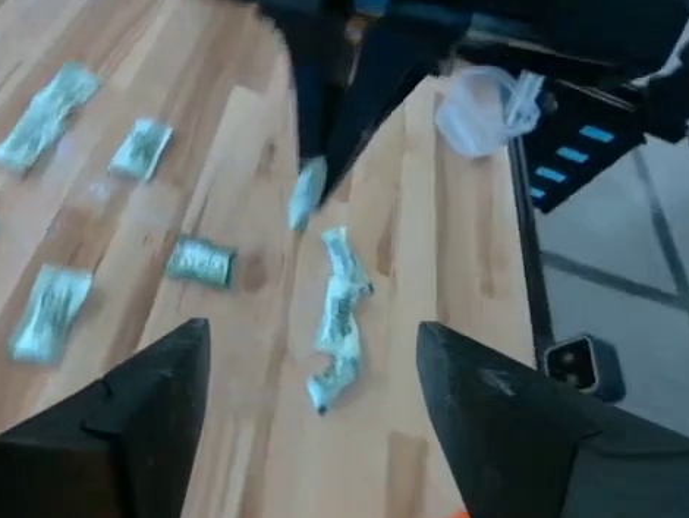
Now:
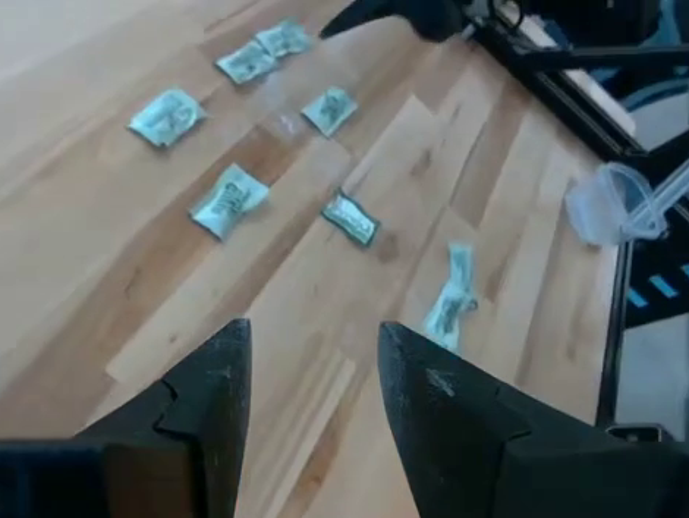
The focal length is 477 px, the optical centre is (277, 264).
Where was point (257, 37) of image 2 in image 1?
[33, 104]
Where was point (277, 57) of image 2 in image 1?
[63, 117]
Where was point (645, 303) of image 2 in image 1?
[563, 176]
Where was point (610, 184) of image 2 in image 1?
[473, 90]
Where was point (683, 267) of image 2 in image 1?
[583, 130]
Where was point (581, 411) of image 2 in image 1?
[517, 344]
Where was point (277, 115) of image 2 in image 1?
[81, 184]
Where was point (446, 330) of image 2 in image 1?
[344, 334]
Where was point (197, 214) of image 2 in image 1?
[17, 346]
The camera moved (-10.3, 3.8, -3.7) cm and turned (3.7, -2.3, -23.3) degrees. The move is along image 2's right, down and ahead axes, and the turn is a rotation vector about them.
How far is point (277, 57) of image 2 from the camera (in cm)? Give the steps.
Match in image 1: (63, 117)
Lens distortion: small
Corrected for the turn = (63, 117) rotated by (-3.7, 2.3, 23.3) degrees = (156, 85)
Parallax in x = 156 - 277 = -121 px
Pixels from centre = 156 - 277 = -121 px
Depth = (focal length * move right - pixels from centre * move ahead) / parallax = (477 * (-10.3) - (-121) * (-3.7)) / (-121) = (-4913.1 - 447.7) / (-121) = -5360.8 / (-121) = 44.3 cm
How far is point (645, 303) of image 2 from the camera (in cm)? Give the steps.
Match in image 1: (563, 176)
Lens distortion: small
Corrected for the turn = (563, 176) rotated by (-3.7, 2.3, 23.3) degrees = (594, 331)
Parallax in x = 594 - 645 = -51 px
Pixels from centre = 594 - 277 = 317 px
Depth = (focal length * move right - pixels from centre * move ahead) / parallax = (477 * (-10.3) - 317 * (-3.7)) / (-51) = (-4913.1 - (-1172.9)) / (-51) = -3740.2 / (-51) = 73.3 cm
